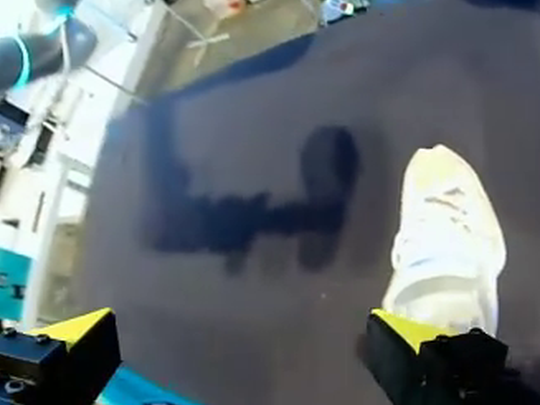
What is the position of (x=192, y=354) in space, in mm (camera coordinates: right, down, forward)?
(-118, 241, 504)

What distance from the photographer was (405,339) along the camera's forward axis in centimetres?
8.3

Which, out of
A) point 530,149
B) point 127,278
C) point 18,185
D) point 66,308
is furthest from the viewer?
point 18,185

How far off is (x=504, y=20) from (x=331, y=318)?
1.569ft

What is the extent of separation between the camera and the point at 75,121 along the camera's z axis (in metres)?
3.004

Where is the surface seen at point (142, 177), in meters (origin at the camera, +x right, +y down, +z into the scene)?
(-0.287, -0.054, 0.752)

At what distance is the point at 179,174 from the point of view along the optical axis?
0.674 m

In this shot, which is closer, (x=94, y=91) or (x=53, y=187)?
(x=53, y=187)

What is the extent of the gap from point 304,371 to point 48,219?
1226mm

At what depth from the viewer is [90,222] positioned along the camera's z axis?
847 millimetres

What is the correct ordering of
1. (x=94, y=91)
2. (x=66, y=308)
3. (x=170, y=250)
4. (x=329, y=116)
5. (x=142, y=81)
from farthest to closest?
(x=94, y=91)
(x=142, y=81)
(x=66, y=308)
(x=170, y=250)
(x=329, y=116)

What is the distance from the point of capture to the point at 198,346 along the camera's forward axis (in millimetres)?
503

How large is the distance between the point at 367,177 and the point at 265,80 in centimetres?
29.5

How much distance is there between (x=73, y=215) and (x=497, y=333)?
8.715 ft

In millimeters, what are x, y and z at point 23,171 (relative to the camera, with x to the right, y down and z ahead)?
(-2948, -343, 3439)

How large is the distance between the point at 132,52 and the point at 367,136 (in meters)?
2.876

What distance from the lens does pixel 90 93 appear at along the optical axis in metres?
3.028

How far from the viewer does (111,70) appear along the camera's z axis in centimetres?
284.2

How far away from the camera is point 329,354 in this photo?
15.25 inches

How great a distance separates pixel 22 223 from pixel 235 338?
1.475 meters

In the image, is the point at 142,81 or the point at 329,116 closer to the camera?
the point at 329,116

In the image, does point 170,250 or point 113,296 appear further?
point 113,296

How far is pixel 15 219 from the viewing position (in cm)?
303.2
